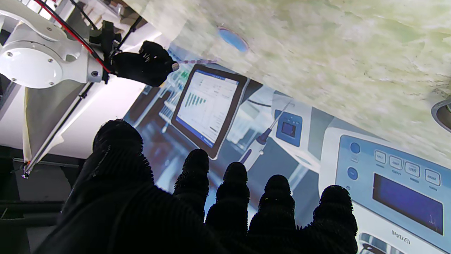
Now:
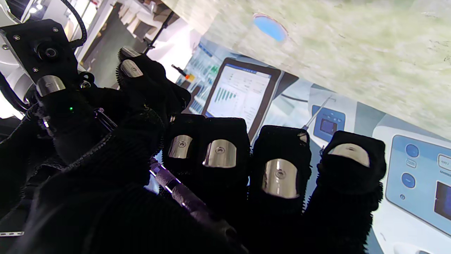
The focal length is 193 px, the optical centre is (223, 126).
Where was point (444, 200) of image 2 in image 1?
[379, 189]
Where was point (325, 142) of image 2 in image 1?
[286, 143]
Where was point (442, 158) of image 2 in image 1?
[377, 153]
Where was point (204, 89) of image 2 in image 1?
[174, 94]
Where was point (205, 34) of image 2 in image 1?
[175, 40]
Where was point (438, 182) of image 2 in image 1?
[375, 174]
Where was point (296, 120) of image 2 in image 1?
[261, 123]
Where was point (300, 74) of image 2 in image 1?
[263, 81]
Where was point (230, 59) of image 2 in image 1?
[200, 66]
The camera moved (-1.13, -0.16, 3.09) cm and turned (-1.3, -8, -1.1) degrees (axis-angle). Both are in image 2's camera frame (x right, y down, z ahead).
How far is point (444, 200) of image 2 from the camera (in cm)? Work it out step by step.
Same point in image 1: (379, 189)
Lens distortion: too large to triangulate
Depth by eye ≈ 39.7 cm
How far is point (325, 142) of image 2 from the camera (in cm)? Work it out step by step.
Same point in image 1: (286, 143)
Lens distortion: small
Without the rotation = (286, 143) rotated by (1.3, 8, 1.1) degrees = (317, 141)
Disparity in x = 317 - 325 = -8 px, too small to triangulate
Depth by eye ≈ 59.1 cm
